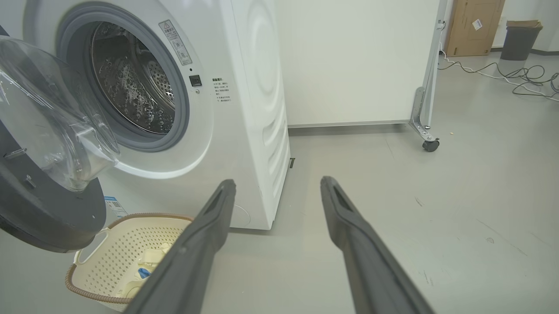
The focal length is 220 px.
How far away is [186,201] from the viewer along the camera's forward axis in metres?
0.645

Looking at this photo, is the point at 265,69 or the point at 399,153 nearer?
the point at 265,69

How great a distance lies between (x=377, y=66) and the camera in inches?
37.39

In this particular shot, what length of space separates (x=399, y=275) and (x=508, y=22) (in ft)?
10.976

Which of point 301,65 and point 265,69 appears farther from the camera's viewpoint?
point 301,65

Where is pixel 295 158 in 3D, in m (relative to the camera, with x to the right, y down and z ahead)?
(0.079, 0.011, 1.018)

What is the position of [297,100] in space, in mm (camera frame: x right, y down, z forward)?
(93, -281, 1085)

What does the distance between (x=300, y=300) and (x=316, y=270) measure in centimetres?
8.4

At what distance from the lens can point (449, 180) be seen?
0.767m

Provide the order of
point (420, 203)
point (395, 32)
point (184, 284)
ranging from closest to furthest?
point (184, 284)
point (420, 203)
point (395, 32)

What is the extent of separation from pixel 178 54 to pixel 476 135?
125.8 centimetres

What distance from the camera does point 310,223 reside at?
2.253ft

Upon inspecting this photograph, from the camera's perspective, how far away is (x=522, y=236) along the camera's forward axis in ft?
1.798

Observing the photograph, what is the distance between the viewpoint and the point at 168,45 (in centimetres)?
41.3

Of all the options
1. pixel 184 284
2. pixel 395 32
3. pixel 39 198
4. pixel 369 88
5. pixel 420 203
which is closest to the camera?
pixel 184 284

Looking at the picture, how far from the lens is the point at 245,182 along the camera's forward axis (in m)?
0.554

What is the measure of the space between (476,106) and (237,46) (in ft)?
4.962

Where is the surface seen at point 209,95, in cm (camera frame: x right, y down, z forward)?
(-14.4, -12.7, 44.9)

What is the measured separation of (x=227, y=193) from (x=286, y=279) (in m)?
0.539

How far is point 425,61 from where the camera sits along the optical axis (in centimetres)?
91.1

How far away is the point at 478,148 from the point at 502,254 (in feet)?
1.830

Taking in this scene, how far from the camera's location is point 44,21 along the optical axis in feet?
1.381

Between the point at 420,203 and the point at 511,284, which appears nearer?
the point at 511,284
